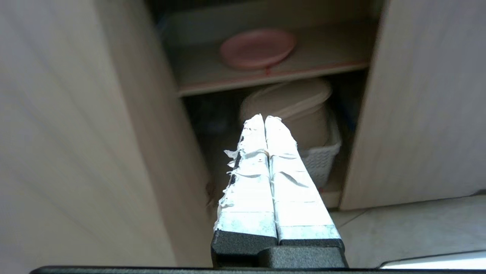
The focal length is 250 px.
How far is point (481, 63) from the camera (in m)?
0.440
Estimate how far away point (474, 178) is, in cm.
67.8
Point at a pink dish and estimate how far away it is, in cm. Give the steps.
Location: (257, 48)
Endpoints: (222, 55), (296, 42)
Size in the image = sqrt((296 - 222)^2 + (55 - 42)^2) = 75 px
Physical size: about 19.0 cm
Depth = focal length * physical size / size in the image = 250 * 19.0 / 75 = 63.3 cm
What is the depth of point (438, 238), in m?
0.709
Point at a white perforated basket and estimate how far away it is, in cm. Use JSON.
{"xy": [317, 156], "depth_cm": 69.3}
